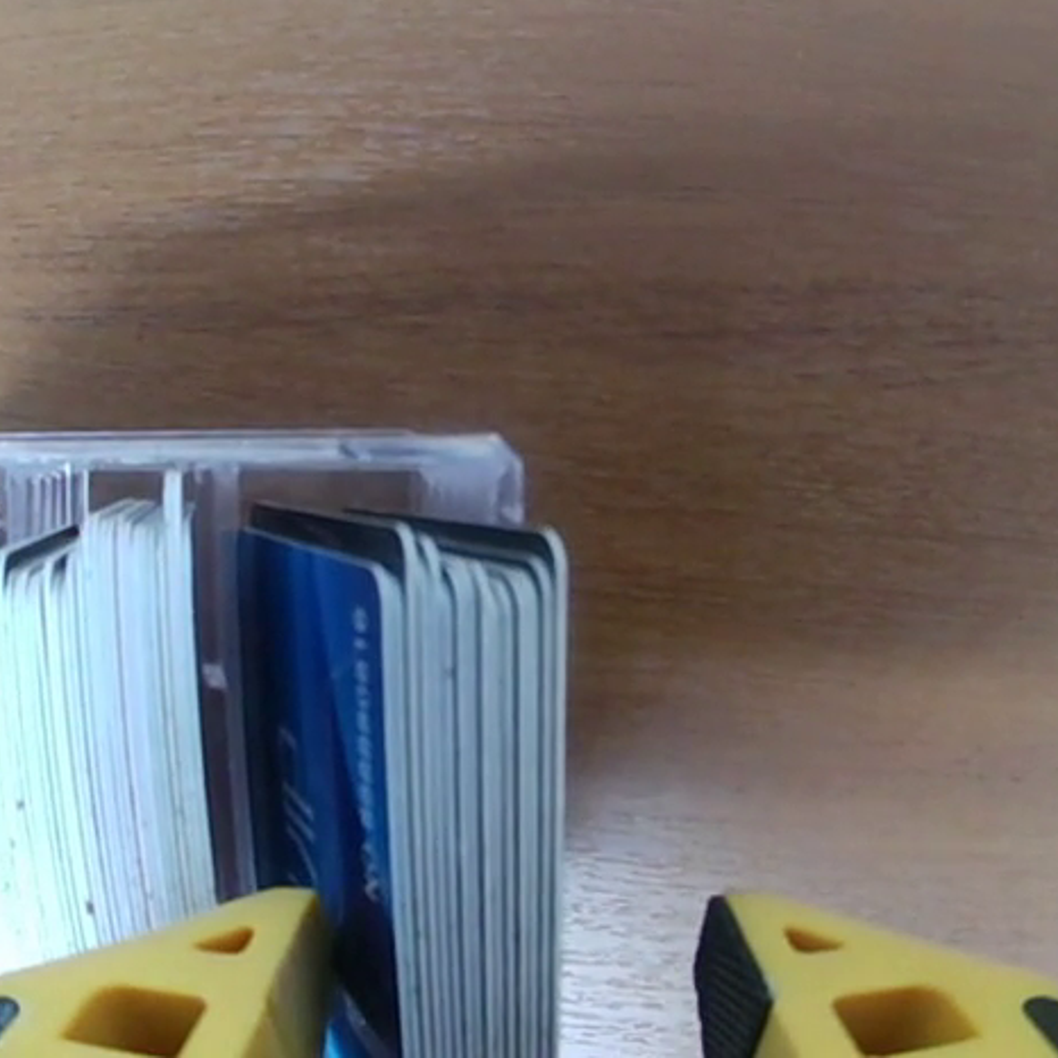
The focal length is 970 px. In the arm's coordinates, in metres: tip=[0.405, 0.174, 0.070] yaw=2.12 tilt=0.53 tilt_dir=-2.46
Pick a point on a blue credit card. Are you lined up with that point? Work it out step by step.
Blue credit card: at (309, 595)
Spot straight below the gripper: (573, 904)
Gap right in the image ≈ -0.026 m
Gap up in the image ≈ 0.032 m
Image right, in the arm's axes = (cos(yaw), sin(yaw)) = (cos(2.12), sin(2.12)) = (-0.522, 0.853)
Image up, in the arm's axes = (-sin(yaw), cos(yaw)) = (-0.853, -0.522)
Move = gap right · image right + gap up · image up = -0.026 · (-0.522, 0.853) + 0.032 · (-0.853, -0.522) = (-0.014, -0.039) m
Goal = tip + move = (0.405, 0.174) + (-0.014, -0.039) = (0.391, 0.135) m
Distance to move = √((-0.014)² + (-0.039)²) = 0.041 m
Lined up (within 0.02 m)? 0.041 ≥ 0.02, so no
